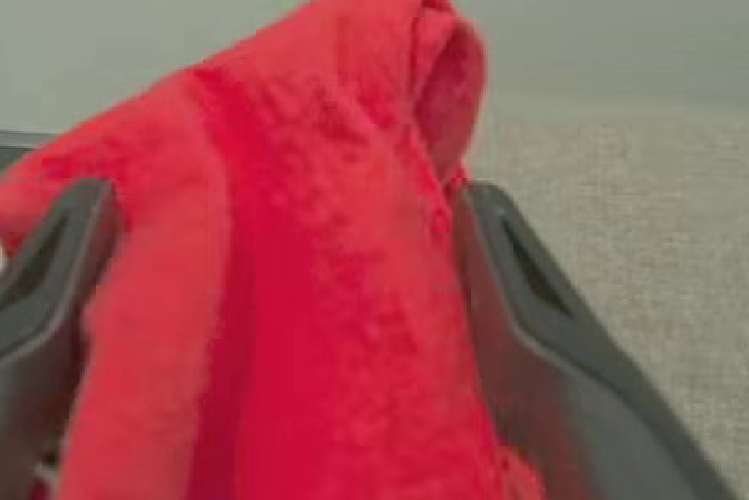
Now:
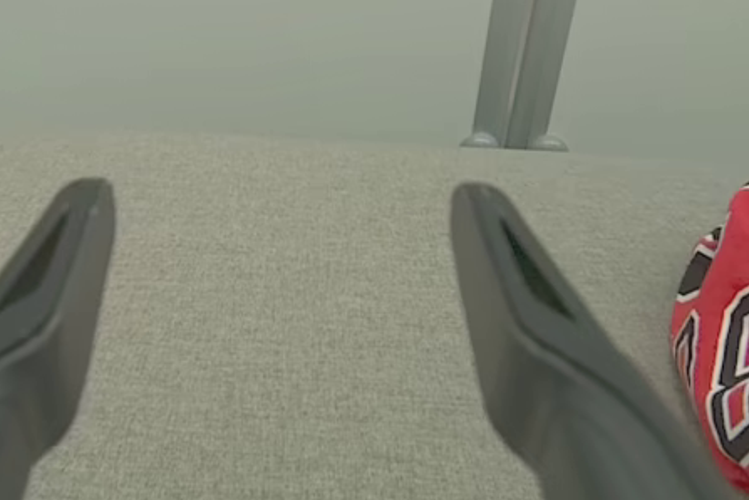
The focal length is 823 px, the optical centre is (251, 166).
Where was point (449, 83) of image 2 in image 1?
out of view
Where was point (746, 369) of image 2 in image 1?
out of view
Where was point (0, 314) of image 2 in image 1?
on the gripper
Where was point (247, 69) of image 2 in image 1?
out of view
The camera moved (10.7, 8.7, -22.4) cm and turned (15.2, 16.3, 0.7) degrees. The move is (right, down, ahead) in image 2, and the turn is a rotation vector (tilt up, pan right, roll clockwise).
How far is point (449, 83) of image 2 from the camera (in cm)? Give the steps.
Match in image 1: out of view, so can't triangulate
Depth by eye ≈ 80.2 cm
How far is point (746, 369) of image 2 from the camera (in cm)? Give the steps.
Match in image 1: out of view, so can't triangulate
Depth by eye ≈ 26.7 cm
